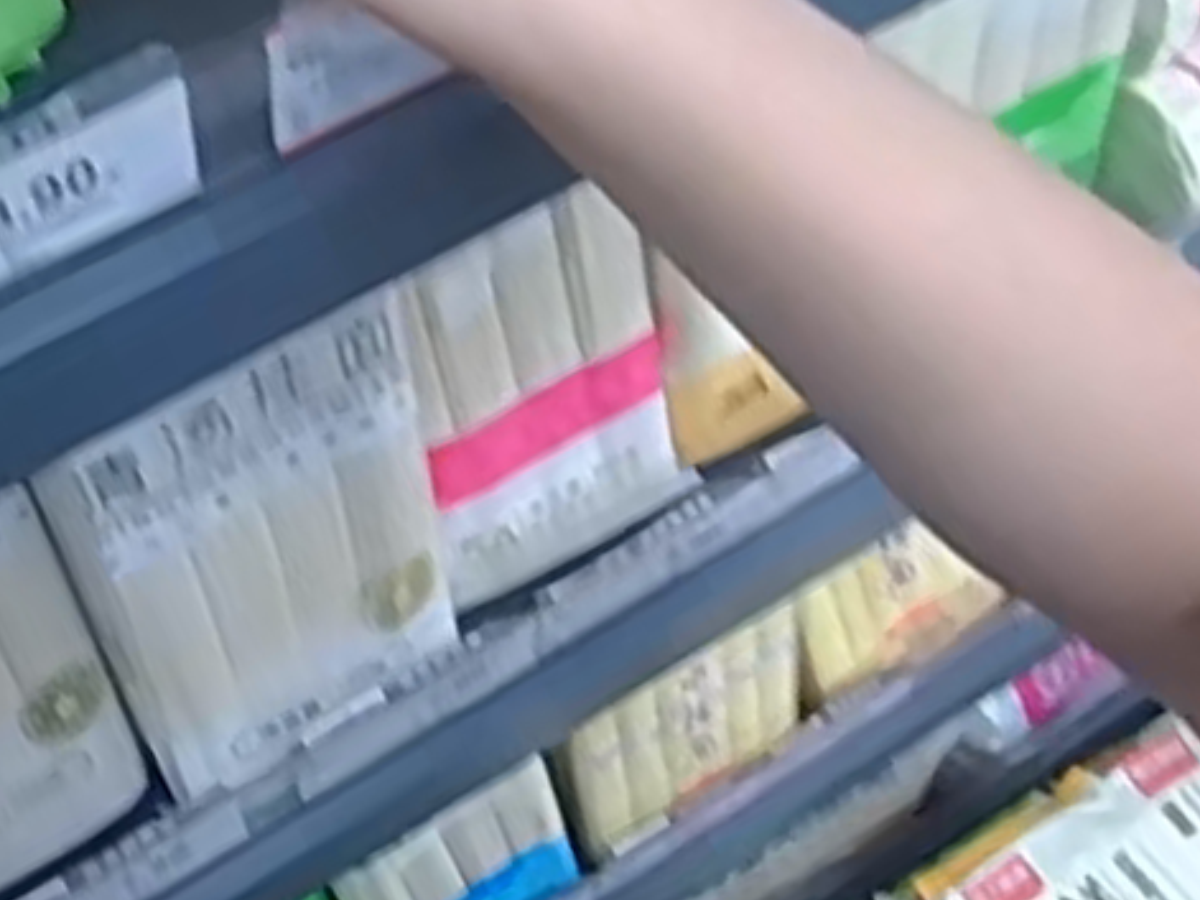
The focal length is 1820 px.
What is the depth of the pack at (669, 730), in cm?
91.9
